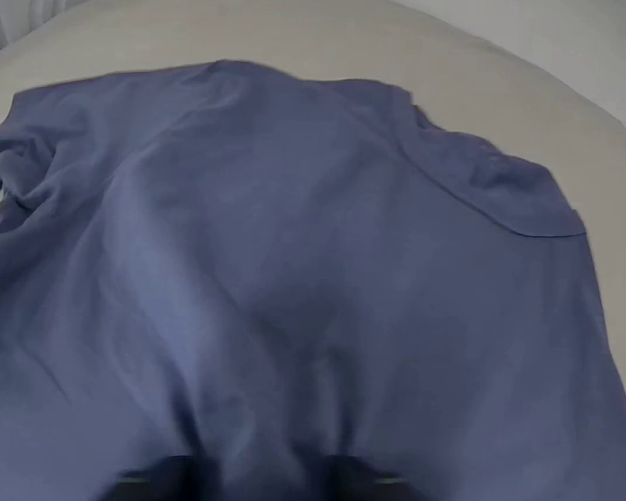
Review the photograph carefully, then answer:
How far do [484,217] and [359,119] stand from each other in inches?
4.26

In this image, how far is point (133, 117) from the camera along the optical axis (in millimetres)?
203

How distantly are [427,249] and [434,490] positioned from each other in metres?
0.112

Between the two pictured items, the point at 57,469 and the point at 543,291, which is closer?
the point at 57,469

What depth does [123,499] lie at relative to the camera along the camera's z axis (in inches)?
2.18

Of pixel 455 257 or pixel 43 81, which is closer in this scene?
pixel 455 257

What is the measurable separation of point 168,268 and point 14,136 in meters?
0.190

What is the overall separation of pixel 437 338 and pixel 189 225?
122 millimetres

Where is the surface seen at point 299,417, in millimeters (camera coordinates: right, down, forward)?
(-4, 59, 108)

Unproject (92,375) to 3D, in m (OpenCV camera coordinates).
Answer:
(-0.084, 0.045, 0.101)

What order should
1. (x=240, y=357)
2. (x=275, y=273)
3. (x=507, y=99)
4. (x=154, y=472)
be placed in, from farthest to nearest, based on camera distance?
(x=507, y=99), (x=275, y=273), (x=240, y=357), (x=154, y=472)

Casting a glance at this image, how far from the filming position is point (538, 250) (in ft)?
0.609

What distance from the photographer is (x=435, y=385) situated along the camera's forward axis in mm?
122

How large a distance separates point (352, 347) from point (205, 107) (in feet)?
0.620

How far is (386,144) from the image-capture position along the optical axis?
216mm

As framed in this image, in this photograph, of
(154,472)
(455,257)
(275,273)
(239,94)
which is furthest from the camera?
(239,94)

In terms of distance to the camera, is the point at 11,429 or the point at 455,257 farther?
the point at 455,257

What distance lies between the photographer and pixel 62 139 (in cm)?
18.5

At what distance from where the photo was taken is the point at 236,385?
0.103 metres

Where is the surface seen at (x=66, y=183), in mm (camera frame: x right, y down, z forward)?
(-134, -44, 148)

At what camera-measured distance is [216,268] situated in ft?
0.450

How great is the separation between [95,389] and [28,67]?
1.514 feet

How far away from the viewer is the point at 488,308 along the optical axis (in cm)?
15.0
